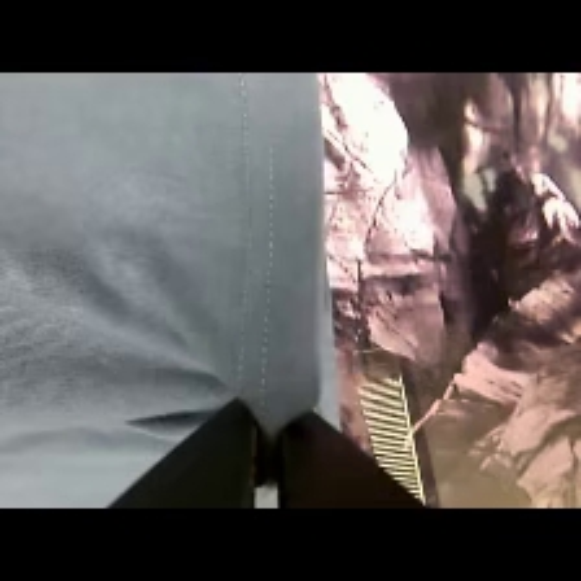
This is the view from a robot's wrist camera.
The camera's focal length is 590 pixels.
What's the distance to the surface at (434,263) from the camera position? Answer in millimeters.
Somewhere near 217 millimeters.
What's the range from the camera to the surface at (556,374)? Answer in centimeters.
Depth: 24.2 centimeters.
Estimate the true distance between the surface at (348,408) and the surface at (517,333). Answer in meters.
Just about 0.075 meters.
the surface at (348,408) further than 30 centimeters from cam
No
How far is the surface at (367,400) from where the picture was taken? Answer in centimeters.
Maybe 25.7 centimeters.
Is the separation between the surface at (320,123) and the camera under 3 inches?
No
